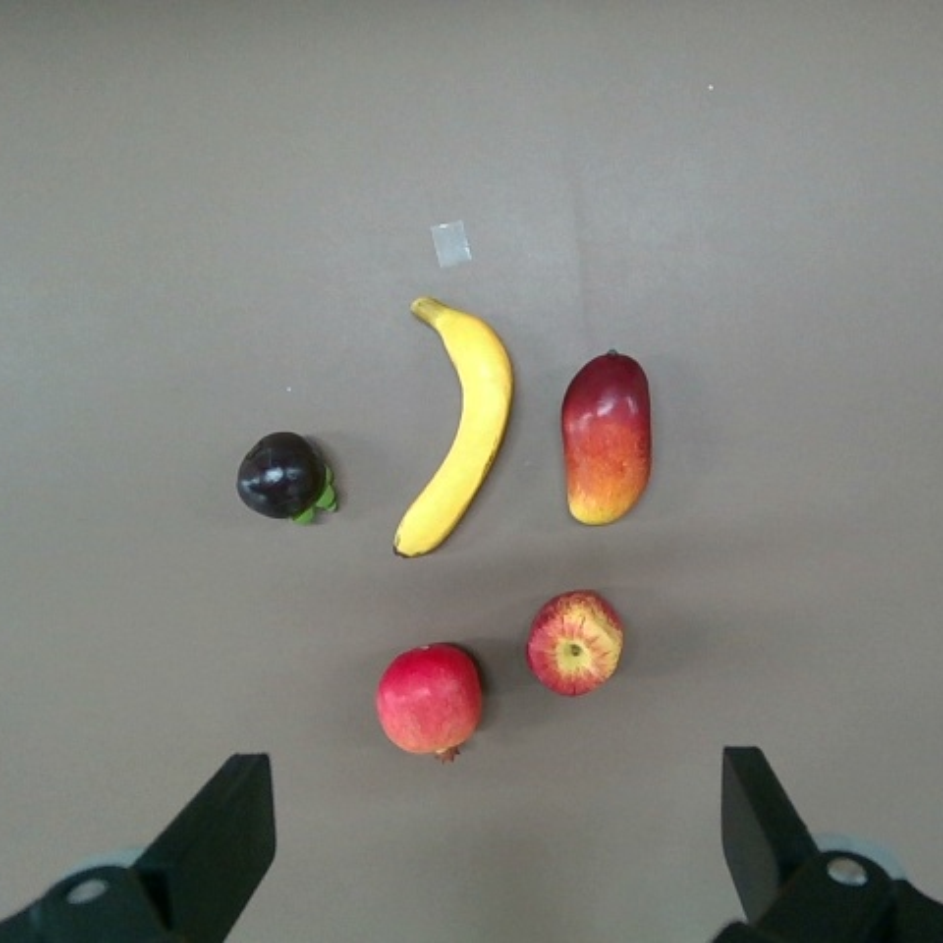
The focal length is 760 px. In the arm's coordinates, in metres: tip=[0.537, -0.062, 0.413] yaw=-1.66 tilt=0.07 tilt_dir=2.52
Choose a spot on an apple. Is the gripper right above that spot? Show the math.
Apple: at (576, 627)
Spot straight below the gripper: (555, 482)
Error right in the picture ≈ 0.015 m
Error up in the picture ≈ -0.095 m
Picture right, in the arm's axes = (cos(yaw), sin(yaw)) = (cos(-1.66), sin(-1.66)) = (-0.089, -0.996)
Picture up, in the arm's axes = (-sin(yaw), cos(yaw)) = (0.996, -0.089)
Move = error right × picture right + error up × picture up = 0.015 × (-0.089, -0.996) + (-0.095) × (0.996, -0.089) = (-0.096, -0.006) m
New position = tip + move = (0.537, -0.062) + (-0.096, -0.006) = (0.441, -0.068) m
Length of the move = √((-0.096)² + (-0.006)²) = 0.096 m
Lined up (within 0.02 m)? 0.096 ≥ 0.02, so no
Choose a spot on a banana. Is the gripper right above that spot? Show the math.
Banana: at (476, 352)
Spot straight below the gripper: (555, 482)
Error right in the picture ≈ -0.054 m
Error up in the picture ≈ 0.098 m
Picture right, in the arm's axes = (cos(yaw), sin(yaw)) = (cos(-1.66), sin(-1.66)) = (-0.089, -0.996)
Picture up, in the arm's axes = (-sin(yaw), cos(yaw)) = (0.996, -0.089)
Move = error right × picture right + error up × picture up = -0.054 × (-0.089, -0.996) + 0.098 × (0.996, -0.089) = (0.102, 0.045) m
New position = tip + move = (0.537, -0.062) + (0.102, 0.045) = (0.639, -0.017) m
Length of the move = √(0.102² + 0.045²) = 0.111 m
Lined up (within 0.02 m)? 0.111 ≥ 0.02, so no
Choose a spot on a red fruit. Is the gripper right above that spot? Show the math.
Red fruit: at (429, 688)
Spot straight below the gripper: (555, 482)
Error right in the picture ≈ -0.091 m
Error up in the picture ≈ -0.138 m
Picture right, in the arm's axes = (cos(yaw), sin(yaw)) = (cos(-1.66), sin(-1.66)) = (-0.089, -0.996)
Picture up, in the arm's axes = (-sin(yaw), cos(yaw)) = (0.996, -0.089)
Move = error right × picture right + error up × picture up = -0.091 × (-0.089, -0.996) + (-0.138) × (0.996, -0.089) = (-0.129, 0.103) m
New position = tip + move = (0.537, -0.062) + (-0.129, 0.103) = (0.408, 0.041) m
Length of the move = √((-0.129)² + 0.103²) = 0.165 m
Lined up (within 0.02 m)? 0.165 ≥ 0.02, so no
